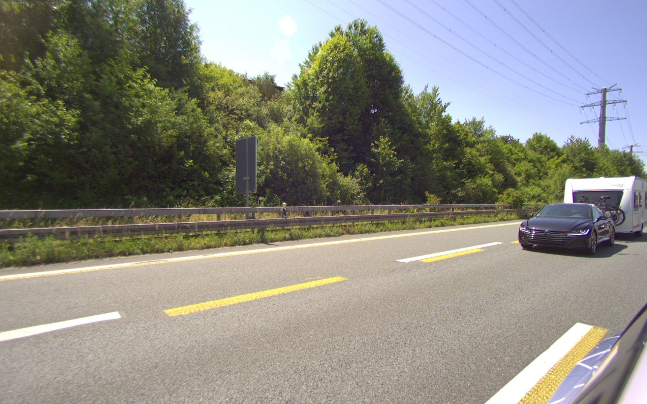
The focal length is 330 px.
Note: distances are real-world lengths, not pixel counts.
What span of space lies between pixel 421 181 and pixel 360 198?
10.4 m

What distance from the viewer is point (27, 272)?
22.1 ft

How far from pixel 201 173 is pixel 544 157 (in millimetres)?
51504

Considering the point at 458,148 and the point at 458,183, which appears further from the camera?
the point at 458,148

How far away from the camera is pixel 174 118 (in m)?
14.2

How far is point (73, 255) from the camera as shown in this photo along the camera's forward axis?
26.7 feet

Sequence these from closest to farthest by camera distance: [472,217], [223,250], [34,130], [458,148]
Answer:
[223,250]
[34,130]
[472,217]
[458,148]

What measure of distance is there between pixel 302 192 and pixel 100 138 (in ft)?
31.9

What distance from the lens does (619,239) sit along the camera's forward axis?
12.8 meters

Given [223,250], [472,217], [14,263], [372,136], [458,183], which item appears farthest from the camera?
[458,183]

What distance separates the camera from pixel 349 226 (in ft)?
48.6

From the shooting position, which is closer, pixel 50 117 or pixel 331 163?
pixel 50 117

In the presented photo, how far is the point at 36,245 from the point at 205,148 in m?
8.40

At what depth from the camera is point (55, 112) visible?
1155 cm

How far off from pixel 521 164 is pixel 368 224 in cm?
3285

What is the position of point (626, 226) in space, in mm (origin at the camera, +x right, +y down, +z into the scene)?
(11904, 1061, 12966)

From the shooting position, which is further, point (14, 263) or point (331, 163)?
point (331, 163)

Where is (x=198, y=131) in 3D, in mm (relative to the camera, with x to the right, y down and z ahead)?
(-5640, -3005, 15593)

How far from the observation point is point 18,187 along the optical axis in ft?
37.0

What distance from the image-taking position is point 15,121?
11.2 m

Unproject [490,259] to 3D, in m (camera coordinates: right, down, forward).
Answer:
(4.25, 1.47, 8.28)

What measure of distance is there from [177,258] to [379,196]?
15.6m

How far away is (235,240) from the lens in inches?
427
